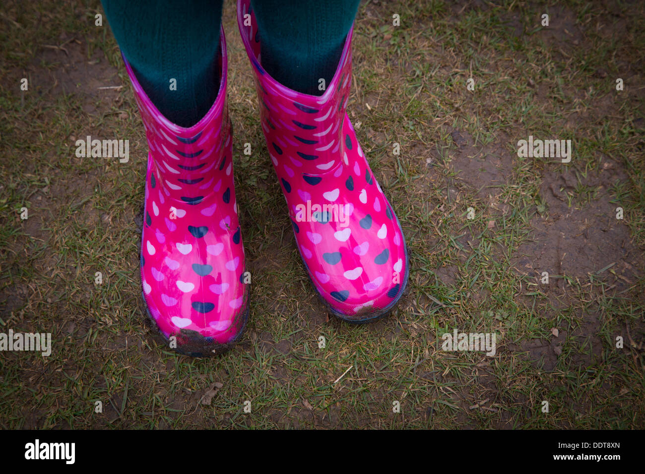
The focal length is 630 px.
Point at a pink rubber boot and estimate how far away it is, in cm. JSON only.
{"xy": [193, 228], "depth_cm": 46.1}
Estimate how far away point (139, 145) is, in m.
0.555
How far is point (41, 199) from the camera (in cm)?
53.9
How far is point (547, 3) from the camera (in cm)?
61.0
